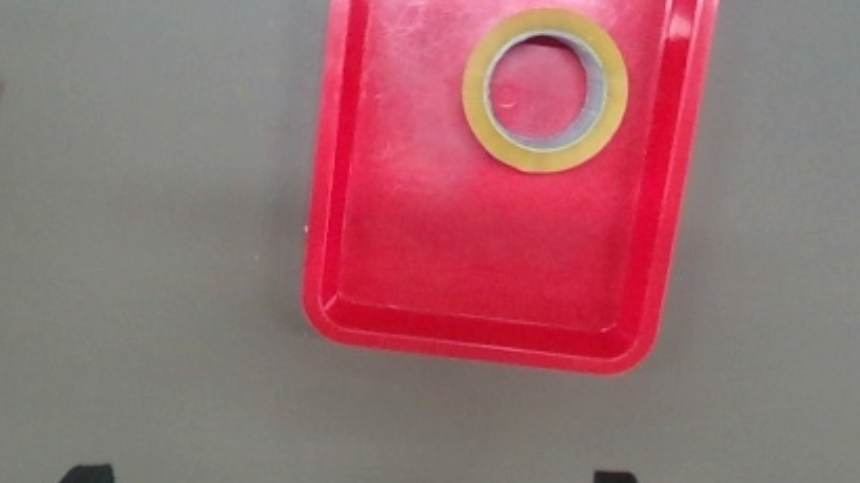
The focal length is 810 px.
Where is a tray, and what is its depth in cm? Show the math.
Position in the image: (432, 214)
Edge pixels: (320, 106), (690, 150)
Apparent size = √((690 - 320)² + (150 - 106)²) = 373 px
Actual size ≈ 26.5 cm
Distance from the camera = focal length · actual size / apparent size = 810 · 26.5 / 373 = 57.5 cm
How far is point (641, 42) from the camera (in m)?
0.589
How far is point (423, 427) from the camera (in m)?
0.647
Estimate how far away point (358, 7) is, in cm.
57.5
